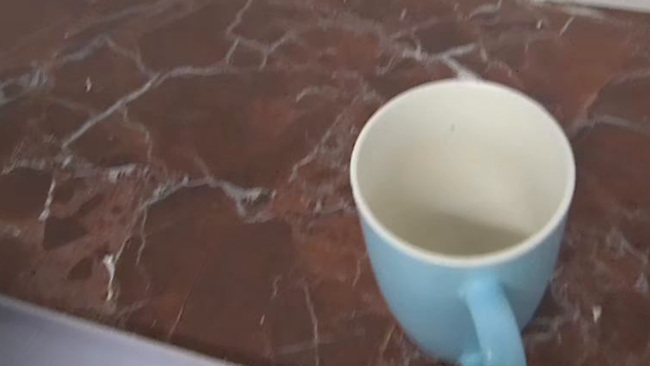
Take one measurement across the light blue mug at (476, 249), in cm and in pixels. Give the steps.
Real size ≈ 6.9 cm
Opposite edges: (362, 226), (553, 266)
Apparent size = sqrt((553 - 362)^2 + (266 - 226)^2) = 195 px
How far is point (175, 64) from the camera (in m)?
0.44
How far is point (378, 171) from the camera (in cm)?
23.3
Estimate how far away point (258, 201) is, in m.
0.35
